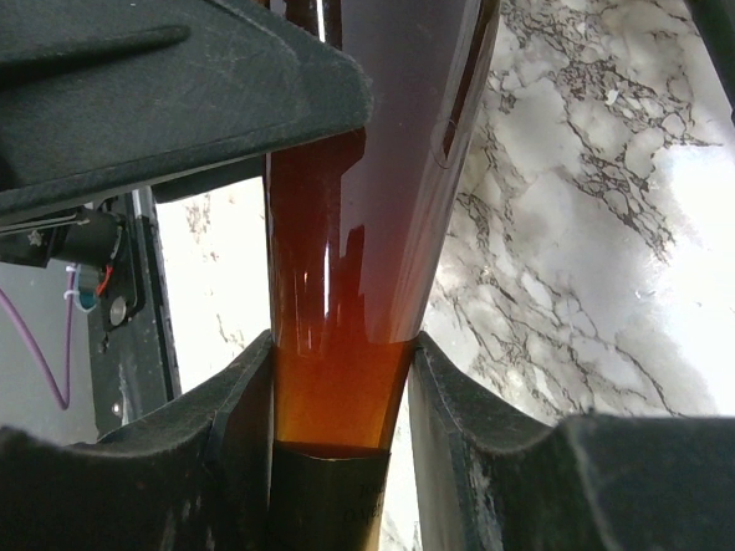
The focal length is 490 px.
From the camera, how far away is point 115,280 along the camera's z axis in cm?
53.6

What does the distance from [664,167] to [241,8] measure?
22.2cm

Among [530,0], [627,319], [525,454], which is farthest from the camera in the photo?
[530,0]

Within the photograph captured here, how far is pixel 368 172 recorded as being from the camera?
0.111 m

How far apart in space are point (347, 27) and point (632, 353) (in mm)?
199

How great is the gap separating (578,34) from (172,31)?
0.854 feet

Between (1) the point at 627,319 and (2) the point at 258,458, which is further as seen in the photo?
(1) the point at 627,319

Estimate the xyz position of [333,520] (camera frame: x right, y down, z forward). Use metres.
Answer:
(-0.008, 0.062, 0.122)

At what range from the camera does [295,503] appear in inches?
4.78

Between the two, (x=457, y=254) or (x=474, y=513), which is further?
(x=457, y=254)

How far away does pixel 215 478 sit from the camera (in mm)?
76

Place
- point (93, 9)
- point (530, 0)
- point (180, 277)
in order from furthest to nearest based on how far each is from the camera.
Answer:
point (180, 277)
point (530, 0)
point (93, 9)

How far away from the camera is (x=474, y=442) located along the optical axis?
2.51 inches

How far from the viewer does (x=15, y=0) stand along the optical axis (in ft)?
0.272

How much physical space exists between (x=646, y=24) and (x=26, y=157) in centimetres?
28.8

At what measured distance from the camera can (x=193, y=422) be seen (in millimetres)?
80

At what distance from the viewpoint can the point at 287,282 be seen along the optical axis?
0.120 metres

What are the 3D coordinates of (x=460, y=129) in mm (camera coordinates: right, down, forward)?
(23, -35, 118)

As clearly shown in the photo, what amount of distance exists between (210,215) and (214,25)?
0.391m

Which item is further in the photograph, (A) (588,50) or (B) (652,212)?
(A) (588,50)

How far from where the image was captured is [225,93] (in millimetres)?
90

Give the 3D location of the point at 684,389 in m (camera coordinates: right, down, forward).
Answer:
(0.140, 0.051, 0.213)
